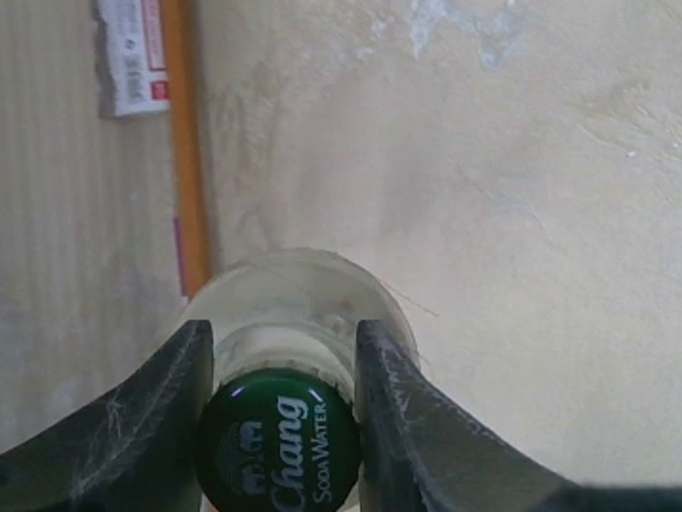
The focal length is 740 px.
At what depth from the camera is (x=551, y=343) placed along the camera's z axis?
1.206ft

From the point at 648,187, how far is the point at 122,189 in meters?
0.274

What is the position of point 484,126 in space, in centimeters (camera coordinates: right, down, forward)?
(7.2, -6.5, 36.9)

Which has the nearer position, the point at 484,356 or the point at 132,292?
the point at 484,356

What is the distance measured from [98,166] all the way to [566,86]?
25.4cm

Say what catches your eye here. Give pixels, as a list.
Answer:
- clear glass bottle (279, 301)

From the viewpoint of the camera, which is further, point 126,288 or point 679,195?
point 126,288

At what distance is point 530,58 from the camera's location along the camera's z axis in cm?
36.3

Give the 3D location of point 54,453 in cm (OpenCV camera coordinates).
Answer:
(-3.2, 2.2, 8.4)

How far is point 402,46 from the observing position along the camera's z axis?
0.375 metres

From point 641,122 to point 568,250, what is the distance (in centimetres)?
7.0

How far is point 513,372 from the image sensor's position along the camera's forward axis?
37.2 centimetres

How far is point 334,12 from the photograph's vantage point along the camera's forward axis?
381mm

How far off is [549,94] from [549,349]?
0.125 meters

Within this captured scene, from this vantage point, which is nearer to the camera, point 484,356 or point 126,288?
point 484,356

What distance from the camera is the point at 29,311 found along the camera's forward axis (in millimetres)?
423

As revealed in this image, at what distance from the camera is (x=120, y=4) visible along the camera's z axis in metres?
0.379

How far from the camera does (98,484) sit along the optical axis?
74 mm
